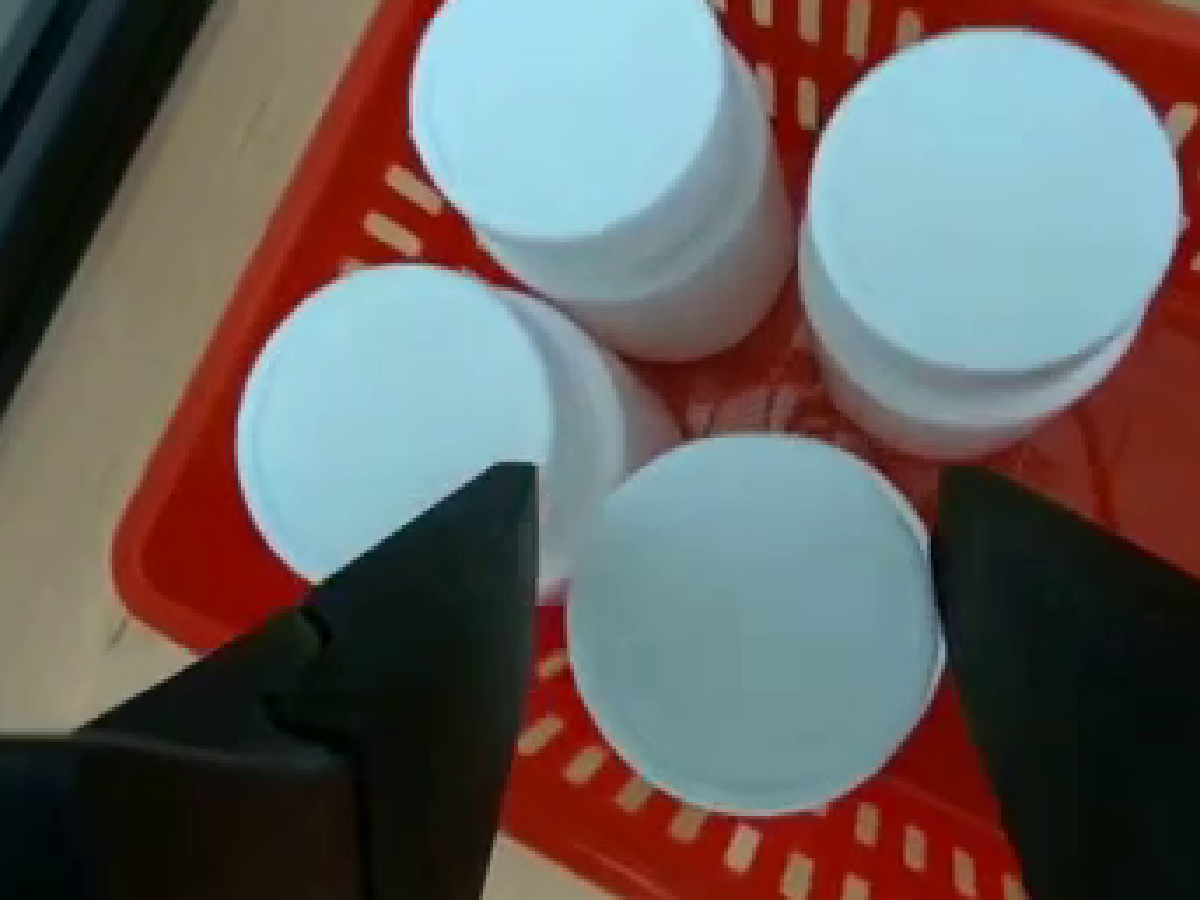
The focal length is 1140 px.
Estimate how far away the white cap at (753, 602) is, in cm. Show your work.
Physical span ≈ 3.2 cm
Opposite edges: (753, 435), (753, 814)
Apparent span = 814 - 435 = 379 px
Distance = focal length × physical span / apparent span = 1140 × 3.2 / 379 = 9.6 cm
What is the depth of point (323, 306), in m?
0.11
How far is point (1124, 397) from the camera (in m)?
0.17
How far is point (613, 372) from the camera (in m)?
0.14
